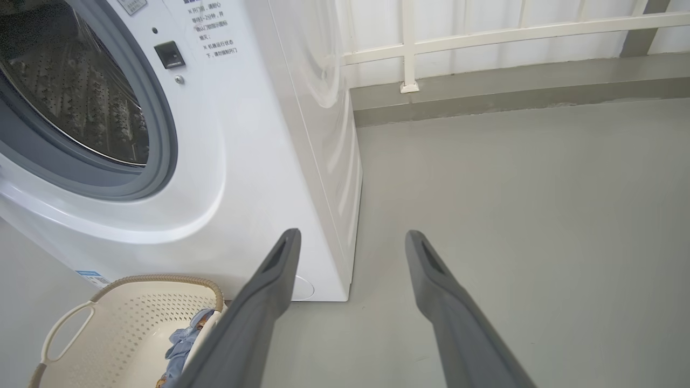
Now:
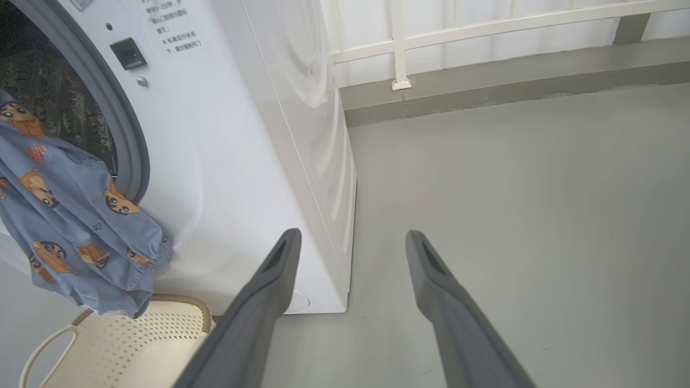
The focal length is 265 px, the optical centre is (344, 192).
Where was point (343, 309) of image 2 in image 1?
[345, 299]
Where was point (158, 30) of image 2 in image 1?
[201, 37]
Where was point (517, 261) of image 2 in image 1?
[512, 261]
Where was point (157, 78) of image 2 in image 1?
[193, 77]
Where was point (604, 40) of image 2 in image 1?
[611, 52]
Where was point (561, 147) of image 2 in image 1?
[562, 156]
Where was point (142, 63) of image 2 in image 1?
[181, 64]
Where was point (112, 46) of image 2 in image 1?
[156, 47]
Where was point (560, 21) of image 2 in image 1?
[568, 32]
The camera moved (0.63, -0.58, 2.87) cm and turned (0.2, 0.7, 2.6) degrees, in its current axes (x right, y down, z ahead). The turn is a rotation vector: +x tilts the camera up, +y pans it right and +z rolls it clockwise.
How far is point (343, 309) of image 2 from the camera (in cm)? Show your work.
Match in image 1: (345, 299)
Lens distortion: small
Corrected for the turn = (345, 299) rotated by (-0.2, -0.7, -2.6) degrees = (347, 300)
Disparity in y = 300 - 309 = -9 px, too small to triangulate
Depth ≈ 43.3 cm
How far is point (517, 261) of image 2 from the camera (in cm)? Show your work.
Match in image 1: (512, 261)
Lens distortion: small
Corrected for the turn = (512, 261) rotated by (-0.2, -0.7, -2.6) degrees = (511, 254)
Disparity in y = 254 - 261 = -7 px, too small to triangulate
Depth ≈ 46.0 cm
